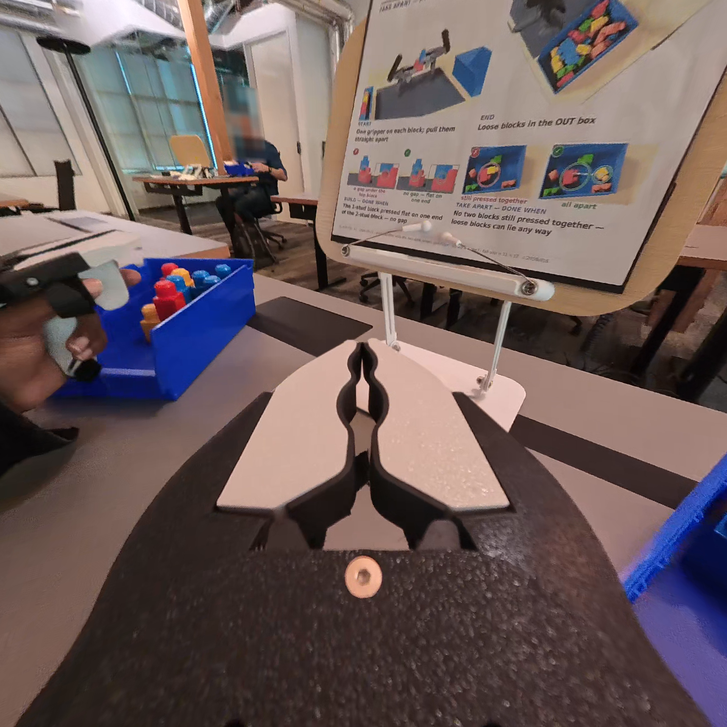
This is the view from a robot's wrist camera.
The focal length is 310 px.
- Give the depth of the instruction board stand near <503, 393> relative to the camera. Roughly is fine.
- 38 centimeters
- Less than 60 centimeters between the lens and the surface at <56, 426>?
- yep
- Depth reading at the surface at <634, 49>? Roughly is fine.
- 20 centimeters
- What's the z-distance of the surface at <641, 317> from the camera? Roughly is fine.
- 216 centimeters
